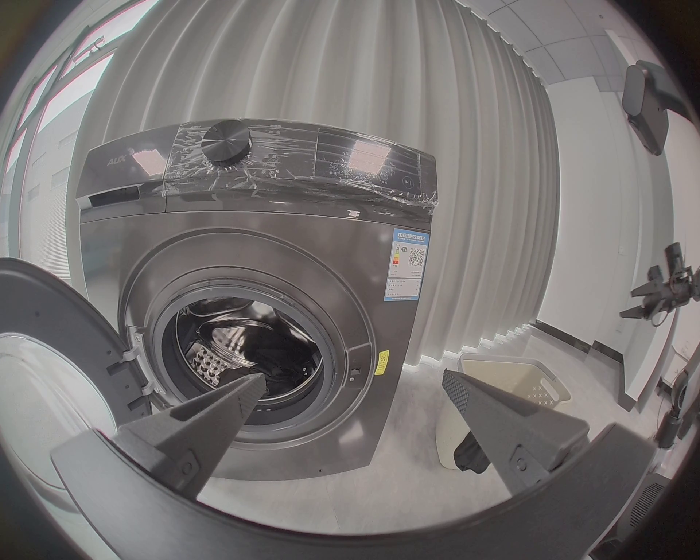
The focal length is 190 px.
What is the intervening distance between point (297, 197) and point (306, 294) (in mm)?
127

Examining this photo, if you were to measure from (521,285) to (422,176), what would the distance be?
5.163 ft

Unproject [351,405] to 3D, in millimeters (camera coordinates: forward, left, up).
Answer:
(334, -4, -251)

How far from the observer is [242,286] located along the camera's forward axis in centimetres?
22.8

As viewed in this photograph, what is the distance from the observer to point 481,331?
43.89 inches

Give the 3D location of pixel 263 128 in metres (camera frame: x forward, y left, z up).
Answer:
(0.179, 0.104, 0.184)

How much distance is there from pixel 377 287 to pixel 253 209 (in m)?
0.194

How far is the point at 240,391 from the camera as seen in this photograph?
0.243 feet

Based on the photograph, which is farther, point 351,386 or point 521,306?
point 521,306

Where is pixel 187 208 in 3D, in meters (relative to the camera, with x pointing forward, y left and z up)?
(0.175, 0.194, 0.086)

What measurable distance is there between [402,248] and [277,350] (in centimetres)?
48.1

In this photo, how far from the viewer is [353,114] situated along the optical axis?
571 mm

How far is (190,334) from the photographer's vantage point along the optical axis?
0.422 m

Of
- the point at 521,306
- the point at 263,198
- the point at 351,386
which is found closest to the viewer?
the point at 263,198

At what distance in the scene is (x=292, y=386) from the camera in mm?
416

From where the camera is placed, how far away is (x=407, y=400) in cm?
75.1

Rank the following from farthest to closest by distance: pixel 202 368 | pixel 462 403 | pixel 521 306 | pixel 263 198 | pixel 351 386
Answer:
pixel 521 306 > pixel 202 368 > pixel 351 386 > pixel 263 198 > pixel 462 403

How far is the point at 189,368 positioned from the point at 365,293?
390 mm

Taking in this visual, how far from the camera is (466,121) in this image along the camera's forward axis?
2.207 ft

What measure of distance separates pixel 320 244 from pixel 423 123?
80.4 cm

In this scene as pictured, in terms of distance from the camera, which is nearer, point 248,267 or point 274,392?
point 248,267

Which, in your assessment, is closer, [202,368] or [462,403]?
[462,403]

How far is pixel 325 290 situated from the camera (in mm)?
260
